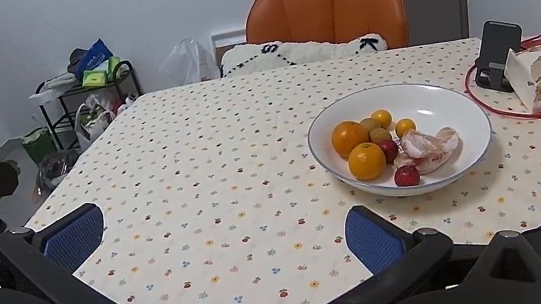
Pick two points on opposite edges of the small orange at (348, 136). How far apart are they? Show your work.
Actual span ≈ 4.0 cm
Edge pixels: (334, 148), (362, 125)
Span in the image = √((362 - 334)² + (148 - 125)²) = 36 px
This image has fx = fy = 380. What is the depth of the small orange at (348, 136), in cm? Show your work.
Distance = focal length · actual span / span in the image = 380 · 4.0 / 36 = 42.2 cm
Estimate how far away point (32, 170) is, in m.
2.329
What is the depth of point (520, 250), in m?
0.065
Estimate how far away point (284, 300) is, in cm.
27.8
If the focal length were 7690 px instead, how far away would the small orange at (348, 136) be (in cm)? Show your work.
Distance = focal length · actual span / span in the image = 7690 · 4.0 / 36 = 854.4 cm
